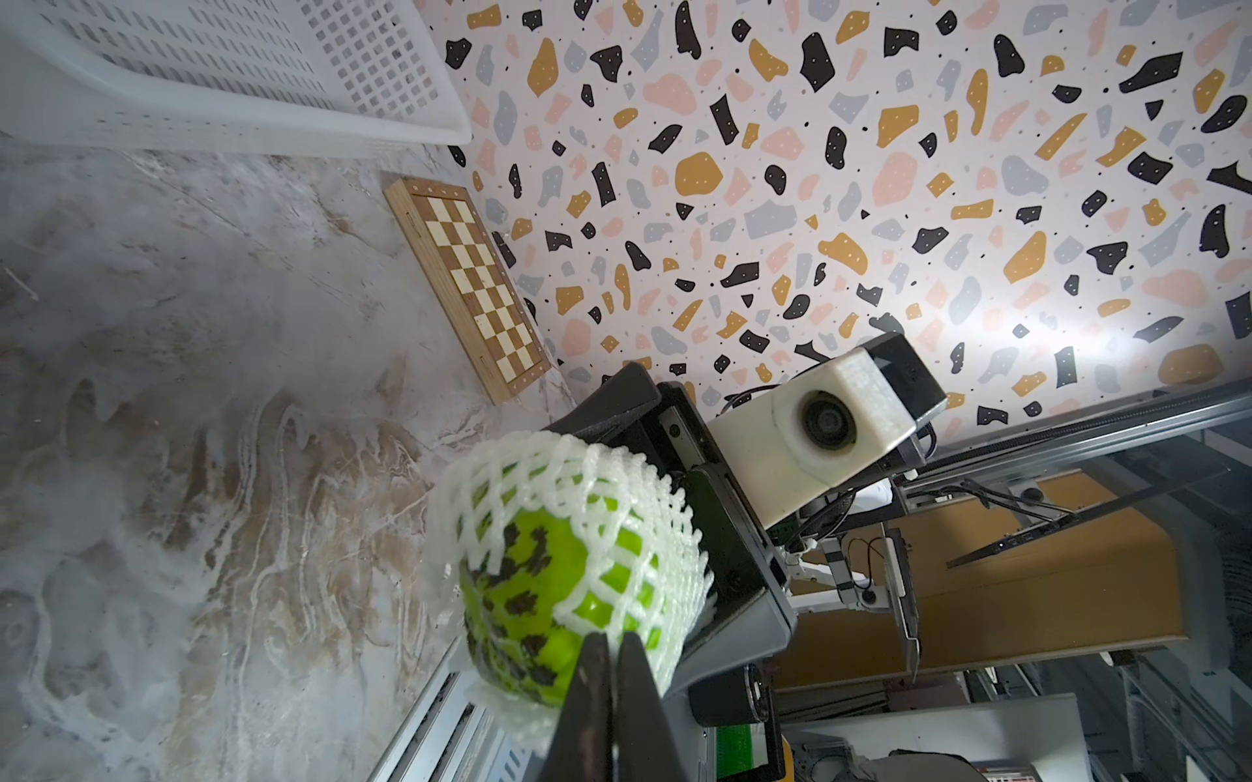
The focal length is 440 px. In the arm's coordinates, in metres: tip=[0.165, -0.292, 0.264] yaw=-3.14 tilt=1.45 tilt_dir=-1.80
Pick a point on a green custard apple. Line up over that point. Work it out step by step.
Green custard apple: at (535, 603)
Going straight down, the gripper lands at: (532, 675)
Gap right in the picture ~ -0.010 m
Gap up in the picture ~ 0.011 m
Picture right, in the arm's axes = (cos(yaw), sin(yaw)) = (cos(-3.14), sin(-3.14)) = (-1.000, -0.002)
Picture up, in the arm's axes = (-sin(yaw), cos(yaw)) = (0.002, -1.000)
Move = gap right * picture right + gap up * picture up = -0.010 * (-1.000, -0.002) + 0.011 * (0.002, -1.000) = (0.010, -0.011) m
Target = tip + move = (0.165, -0.292) + (0.010, -0.011) = (0.175, -0.303) m
Length of the move = sqrt(0.010**2 + (-0.011)**2) = 0.015 m
Lined up before the move (within 0.02 m)? 0.015 < 0.02, so yes
